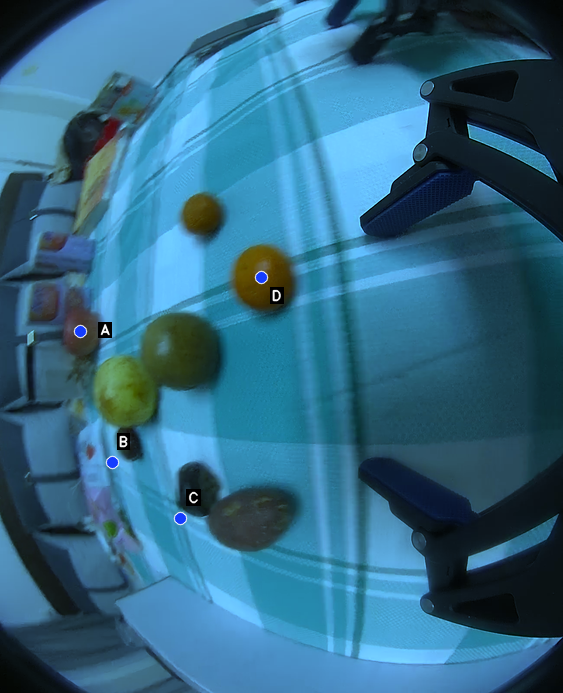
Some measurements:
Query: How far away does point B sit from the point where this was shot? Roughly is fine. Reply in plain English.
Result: The estimated depth of point B from the camera is 306 millimetres.
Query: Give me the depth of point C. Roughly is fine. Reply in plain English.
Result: The camera is separated from point C by 205 millimetres.
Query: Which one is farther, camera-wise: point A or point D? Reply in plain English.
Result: From the camera's viewpoint, the farther of point A and point D is point A.
